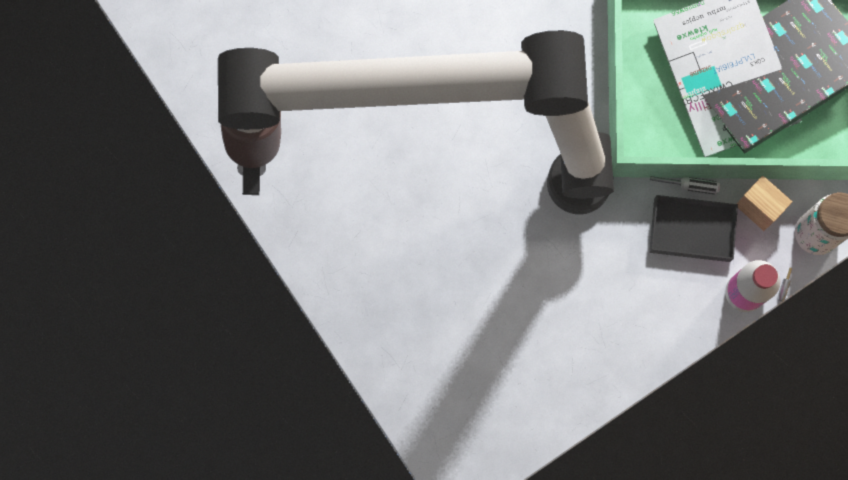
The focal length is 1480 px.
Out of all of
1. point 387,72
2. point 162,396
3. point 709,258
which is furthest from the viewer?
point 162,396

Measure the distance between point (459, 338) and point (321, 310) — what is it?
0.627ft

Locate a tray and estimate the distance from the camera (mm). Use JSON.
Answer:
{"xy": [693, 228], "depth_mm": 2028}

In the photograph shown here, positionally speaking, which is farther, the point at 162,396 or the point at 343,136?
the point at 162,396

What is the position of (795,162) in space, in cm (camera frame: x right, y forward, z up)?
(49.7, 197.4, 10.4)

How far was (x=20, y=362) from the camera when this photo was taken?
8.619ft

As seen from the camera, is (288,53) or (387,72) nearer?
(387,72)

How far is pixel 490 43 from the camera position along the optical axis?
2085 mm

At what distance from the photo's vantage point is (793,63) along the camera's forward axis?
2027 mm

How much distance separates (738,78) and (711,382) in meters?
0.763

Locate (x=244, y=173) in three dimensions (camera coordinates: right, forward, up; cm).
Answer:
(-21.6, 177.8, 8.0)

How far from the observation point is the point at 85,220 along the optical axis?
2681 mm

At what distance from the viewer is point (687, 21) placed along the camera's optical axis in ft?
6.715

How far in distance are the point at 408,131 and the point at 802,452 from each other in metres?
1.022

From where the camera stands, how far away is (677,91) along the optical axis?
6.788 feet

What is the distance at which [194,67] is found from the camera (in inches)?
81.72

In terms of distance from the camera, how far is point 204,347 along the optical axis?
2634 mm

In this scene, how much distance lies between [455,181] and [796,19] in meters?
0.524

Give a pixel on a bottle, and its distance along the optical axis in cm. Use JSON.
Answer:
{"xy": [752, 286], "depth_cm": 191.0}
